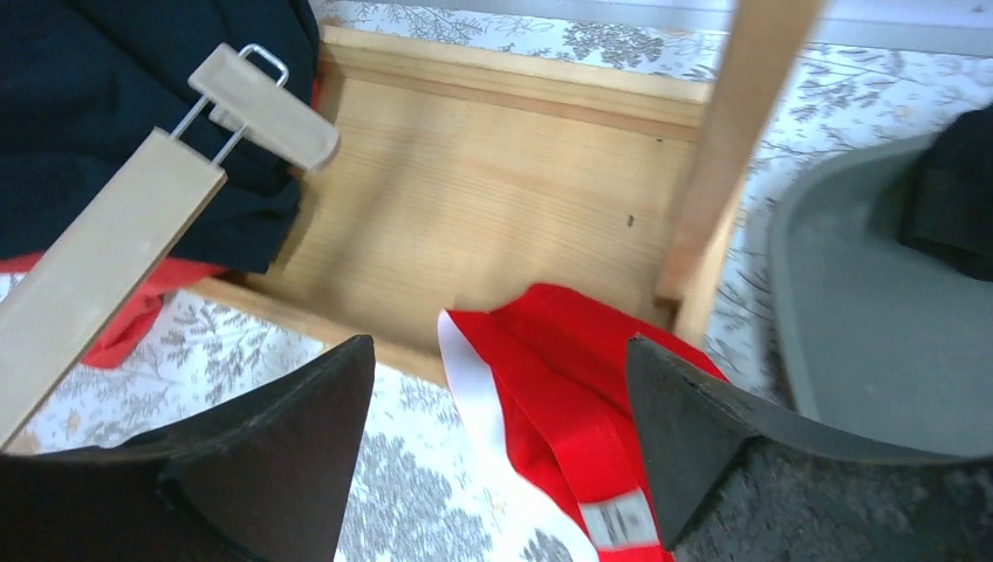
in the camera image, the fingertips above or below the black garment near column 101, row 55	Below.
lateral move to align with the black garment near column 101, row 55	Left 24 cm.
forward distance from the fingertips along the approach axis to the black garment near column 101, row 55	22 cm.
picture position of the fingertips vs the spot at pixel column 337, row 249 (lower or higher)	Lower.
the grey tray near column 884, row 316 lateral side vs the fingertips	Right.
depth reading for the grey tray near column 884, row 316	31 cm.
